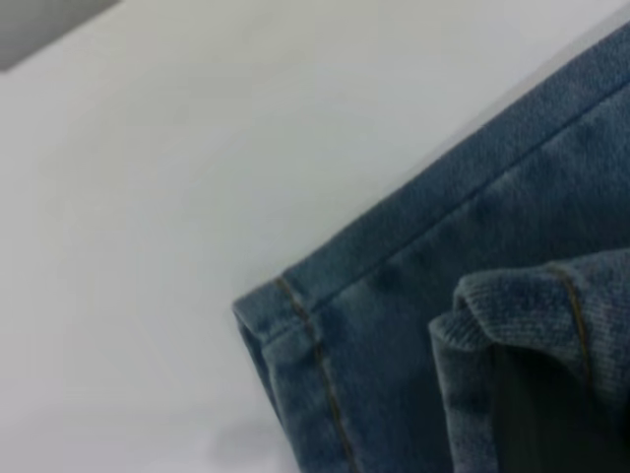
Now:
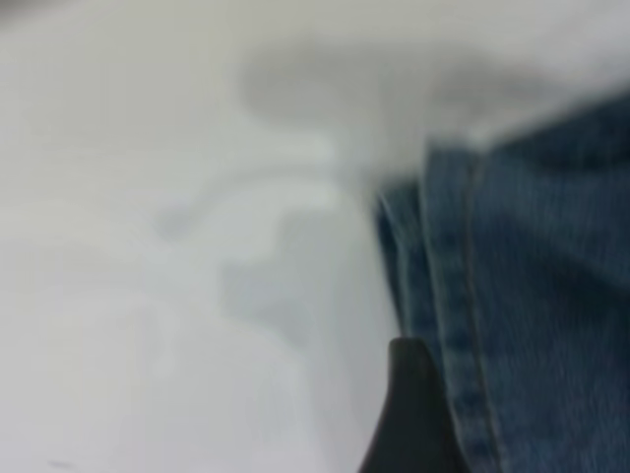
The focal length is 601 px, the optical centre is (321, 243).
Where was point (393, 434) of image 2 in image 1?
on the gripper
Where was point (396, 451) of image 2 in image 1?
on the gripper
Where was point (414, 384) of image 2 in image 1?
on the gripper
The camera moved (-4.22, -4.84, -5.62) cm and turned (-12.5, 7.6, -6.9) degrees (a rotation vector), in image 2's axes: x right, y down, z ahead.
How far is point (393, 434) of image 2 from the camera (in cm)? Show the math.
Match in image 1: it moves with the camera, so can't triangulate
Depth by eye ≈ 9.0 cm
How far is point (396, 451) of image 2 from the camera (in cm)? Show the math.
Match in image 1: it moves with the camera, so can't triangulate
Depth by eye ≈ 8.5 cm
